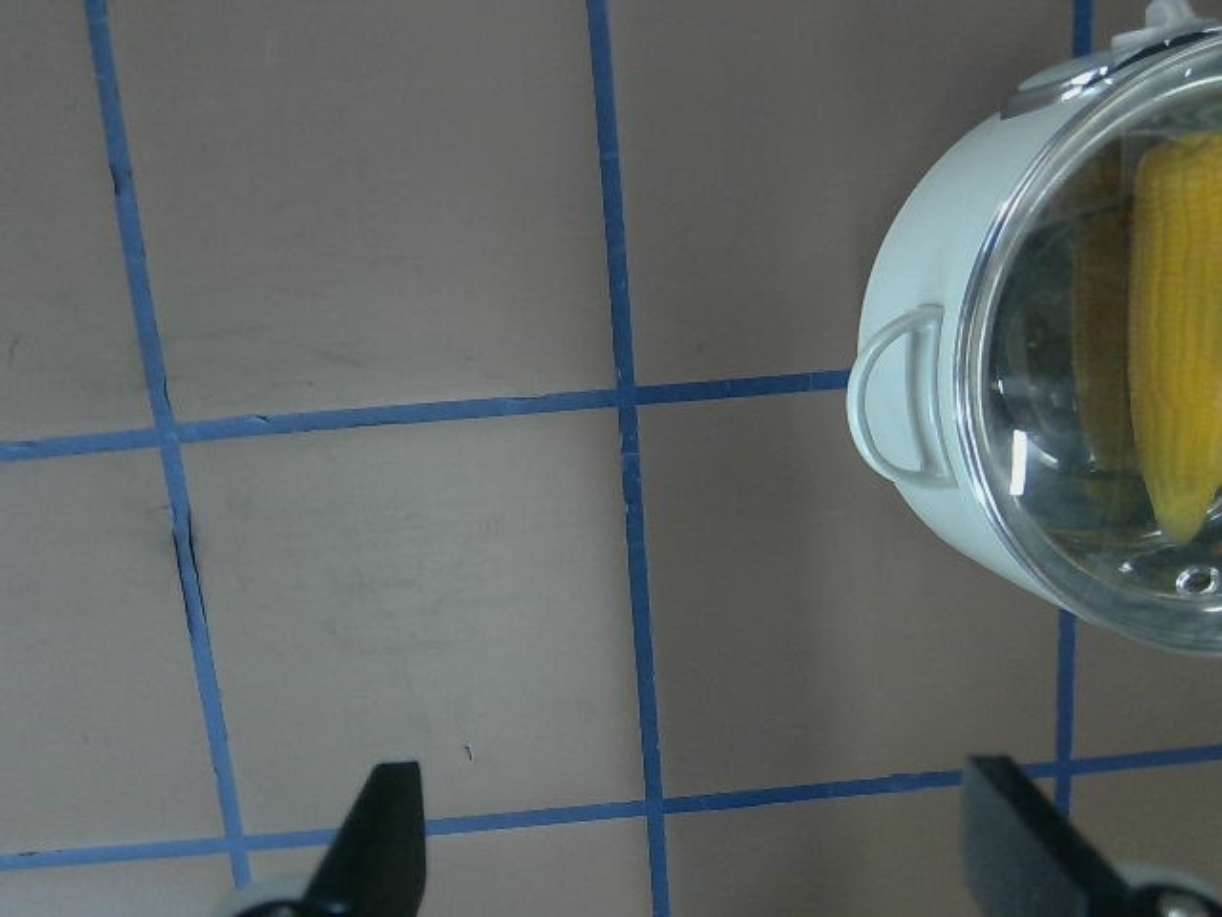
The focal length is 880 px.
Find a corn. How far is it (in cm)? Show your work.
Position in the image: (1177, 191)
Endpoints: (1175, 142), (1175, 541)
Span in the image = 541 - 142 = 399 px
Real span ≈ 17.7 cm
Distance = focal length * real span / span in the image = 880 * 17.7 / 399 = 39.0 cm
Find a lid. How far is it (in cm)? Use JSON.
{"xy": [1089, 386], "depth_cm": 42.0}
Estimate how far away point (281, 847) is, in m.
0.50
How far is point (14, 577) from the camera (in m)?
0.47
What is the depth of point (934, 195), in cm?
39.2
